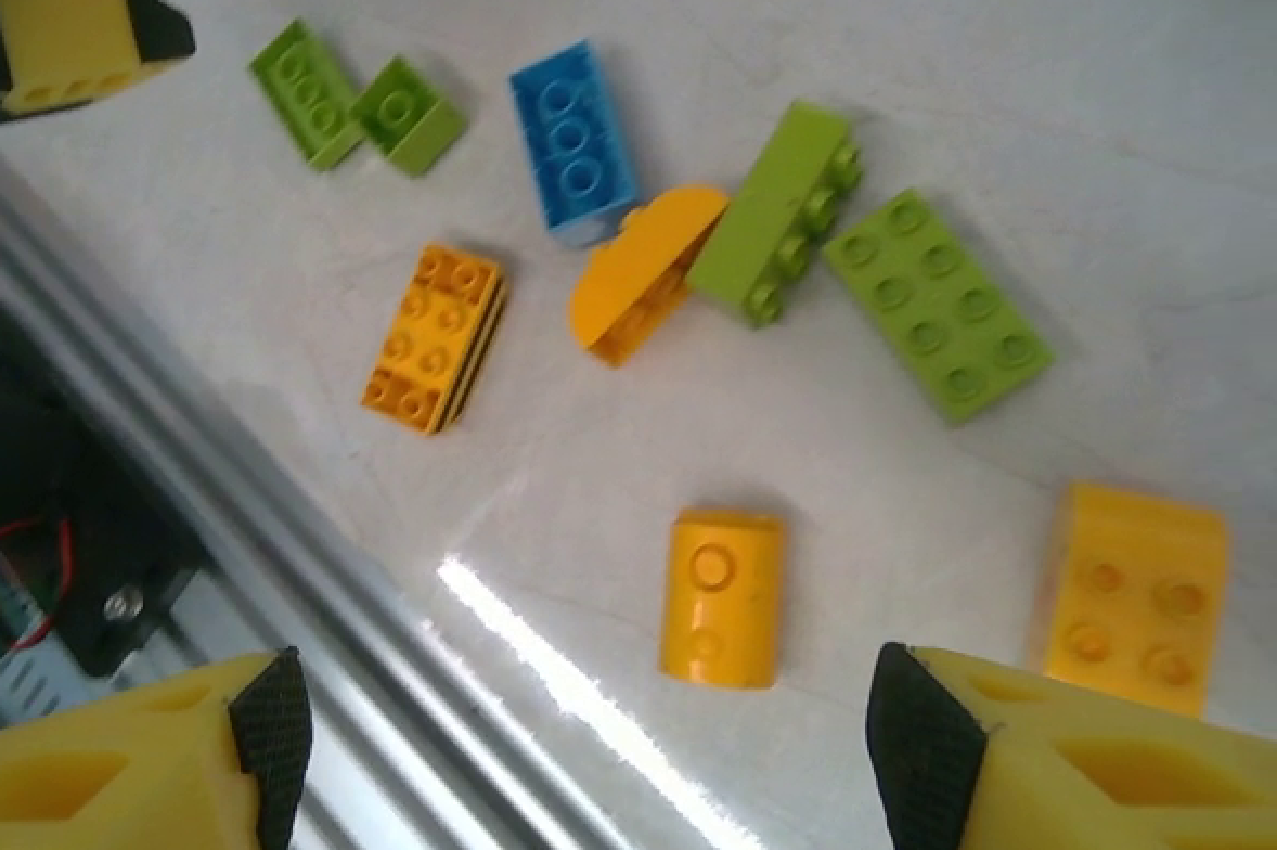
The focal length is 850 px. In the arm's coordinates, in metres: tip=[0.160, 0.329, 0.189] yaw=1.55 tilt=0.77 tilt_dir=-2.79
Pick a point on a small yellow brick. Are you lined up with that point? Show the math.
Small yellow brick: at (725, 595)
Where the gripper would land, going straight down: (773, 627)
Gap right in the image ≈ -0.011 m
Gap up in the image ≈ 0.010 m
Image right, in the arm's axes = (cos(yaw), sin(yaw)) = (cos(1.55), sin(1.55)) = (0.021, 1.000)
Image up, in the arm's axes = (-sin(yaw), cos(yaw)) = (-1.000, 0.021)
Move = gap right × image right + gap up × image up = -0.011 × (0.021, 1.000) + 0.010 × (-1.000, 0.021) = (-0.010, -0.011) m
Target = tip + move = (0.160, 0.329) + (-0.010, -0.011) = (0.150, 0.318) m
Distance to move = √((-0.010)² + (-0.011)²) = 0.015 m
Lined up (within 0.02 m)? 0.015 < 0.02, so yes
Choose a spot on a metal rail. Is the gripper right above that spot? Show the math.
Metal rail: at (282, 569)
Where the gripper would land, going straight down: (773, 627)
Gap right in the image ≈ -0.184 m
Gap up in the image ≈ 0.019 m
Image right, in the arm's axes = (cos(yaw), sin(yaw)) = (cos(1.55), sin(1.55)) = (0.021, 1.000)
Image up, in the arm's axes = (-sin(yaw), cos(yaw)) = (-1.000, 0.021)
Move = gap right × image right + gap up × image up = -0.184 × (0.021, 1.000) + 0.019 × (-1.000, 0.021) = (-0.023, -0.184) m
Target = tip + move = (0.160, 0.329) + (-0.023, -0.184) = (0.137, 0.145) m
Distance to move = √((-0.023)² + (-0.184)²) = 0.185 m
Lined up (within 0.02 m)? 0.185 ≥ 0.02, so no
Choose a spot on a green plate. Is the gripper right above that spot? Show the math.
Green plate: at (935, 304)
Where the gripper would land, going straight down: (773, 627)
Gap right in the image ≈ 0.051 m
Gap up in the image ≈ 0.088 m
Image right, in the arm's axes = (cos(yaw), sin(yaw)) = (cos(1.55), sin(1.55)) = (0.021, 1.000)
Image up, in the arm's axes = (-sin(yaw), cos(yaw)) = (-1.000, 0.021)
Move = gap right × image right + gap up × image up = 0.051 × (0.021, 1.000) + 0.088 × (-1.000, 0.021) = (-0.087, 0.053) m
Target = tip + move = (0.160, 0.329) + (-0.087, 0.053) = (0.073, 0.382) m
Distance to move = √((-0.087)² + 0.053²) = 0.102 m
Lined up (within 0.02 m)? 0.102 ≥ 0.02, so no
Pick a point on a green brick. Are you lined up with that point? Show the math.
Green brick: at (772, 211)
Where the gripper would land, going straight down: (773, 627)
Gap right in the image ≈ 0.010 m
Gap up in the image ≈ 0.118 m
Image right, in the arm's axes = (cos(yaw), sin(yaw)) = (cos(1.55), sin(1.55)) = (0.021, 1.000)
Image up, in the arm's axes = (-sin(yaw), cos(yaw)) = (-1.000, 0.021)
Move = gap right × image right + gap up × image up = 0.010 × (0.021, 1.000) + 0.118 × (-1.000, 0.021) = (-0.118, 0.012) m
Target = tip + move = (0.160, 0.329) + (-0.118, 0.012) = (0.042, 0.341) m
Distance to move = √((-0.118)² + 0.012²) = 0.119 m
Lined up (within 0.02 m)? 0.119 ≥ 0.02, so no
